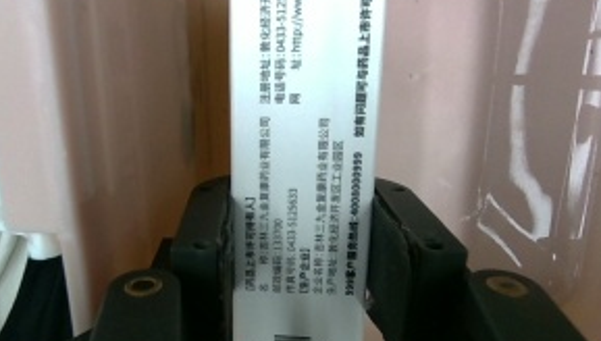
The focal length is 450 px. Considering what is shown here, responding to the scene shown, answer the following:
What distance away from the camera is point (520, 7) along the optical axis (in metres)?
0.174

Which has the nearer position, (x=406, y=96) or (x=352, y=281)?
(x=352, y=281)

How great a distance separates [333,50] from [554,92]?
0.142 metres

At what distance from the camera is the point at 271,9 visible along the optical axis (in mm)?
71

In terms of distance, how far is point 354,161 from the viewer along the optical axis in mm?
78

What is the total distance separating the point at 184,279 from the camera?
2.67 inches

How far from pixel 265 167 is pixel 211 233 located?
0.015 metres

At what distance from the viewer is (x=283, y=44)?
0.238ft

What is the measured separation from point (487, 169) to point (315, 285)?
0.130 metres

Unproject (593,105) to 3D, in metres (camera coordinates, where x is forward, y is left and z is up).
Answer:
(0.183, -0.111, 0.025)

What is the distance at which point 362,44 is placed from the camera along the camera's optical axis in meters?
0.073

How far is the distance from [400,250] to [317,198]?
0.64 inches

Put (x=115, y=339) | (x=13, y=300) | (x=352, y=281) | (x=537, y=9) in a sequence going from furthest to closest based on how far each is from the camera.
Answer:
(x=13, y=300)
(x=537, y=9)
(x=352, y=281)
(x=115, y=339)

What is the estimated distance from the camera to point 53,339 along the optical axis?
10.52 inches

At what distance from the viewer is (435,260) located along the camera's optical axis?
0.068 m

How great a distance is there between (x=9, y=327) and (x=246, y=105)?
0.273 meters

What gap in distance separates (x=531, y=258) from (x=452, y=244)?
0.148m

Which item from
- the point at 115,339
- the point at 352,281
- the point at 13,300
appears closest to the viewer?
the point at 115,339

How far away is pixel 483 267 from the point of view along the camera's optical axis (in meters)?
0.197

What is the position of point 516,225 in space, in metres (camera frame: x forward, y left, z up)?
(0.194, -0.088, -0.023)

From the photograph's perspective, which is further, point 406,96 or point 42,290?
point 42,290

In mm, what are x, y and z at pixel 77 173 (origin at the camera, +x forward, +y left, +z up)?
(58, 30, 0)

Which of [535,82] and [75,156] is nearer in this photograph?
[75,156]
